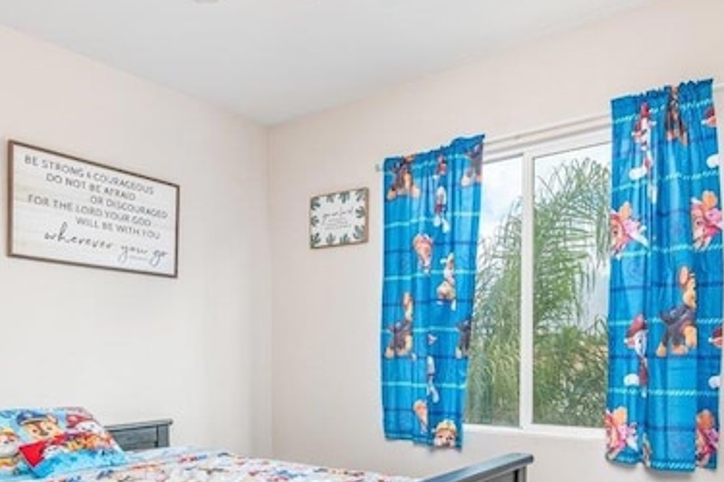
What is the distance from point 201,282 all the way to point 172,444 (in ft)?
3.05

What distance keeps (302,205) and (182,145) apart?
80 centimetres

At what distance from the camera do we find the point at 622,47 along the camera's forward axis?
3.00 meters

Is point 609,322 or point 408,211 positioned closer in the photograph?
point 609,322

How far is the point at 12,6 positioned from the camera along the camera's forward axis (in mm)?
2712

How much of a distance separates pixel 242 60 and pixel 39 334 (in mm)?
1662

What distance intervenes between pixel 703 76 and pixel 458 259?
1251 mm

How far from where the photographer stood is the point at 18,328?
2.74 meters

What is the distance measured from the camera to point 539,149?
10.6 ft

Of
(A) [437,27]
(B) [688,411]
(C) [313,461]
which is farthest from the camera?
(C) [313,461]

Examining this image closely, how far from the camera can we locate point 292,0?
9.16 feet

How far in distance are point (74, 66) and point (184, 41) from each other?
57 centimetres

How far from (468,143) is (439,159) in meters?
0.17

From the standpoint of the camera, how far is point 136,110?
11.2 feet

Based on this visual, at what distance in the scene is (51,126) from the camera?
9.81 ft

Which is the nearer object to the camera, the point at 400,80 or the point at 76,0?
the point at 76,0

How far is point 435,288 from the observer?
331 cm

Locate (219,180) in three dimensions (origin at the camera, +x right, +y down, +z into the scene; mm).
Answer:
(-865, -359, 3858)

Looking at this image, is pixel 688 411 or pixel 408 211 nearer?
pixel 688 411

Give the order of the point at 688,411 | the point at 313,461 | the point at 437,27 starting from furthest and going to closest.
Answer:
the point at 313,461, the point at 437,27, the point at 688,411

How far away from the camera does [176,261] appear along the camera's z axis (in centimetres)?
349

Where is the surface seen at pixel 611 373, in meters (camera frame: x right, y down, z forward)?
(1.05, 0.57, 2.78)

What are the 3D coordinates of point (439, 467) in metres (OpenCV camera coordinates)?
(0.39, 1.17, 3.25)
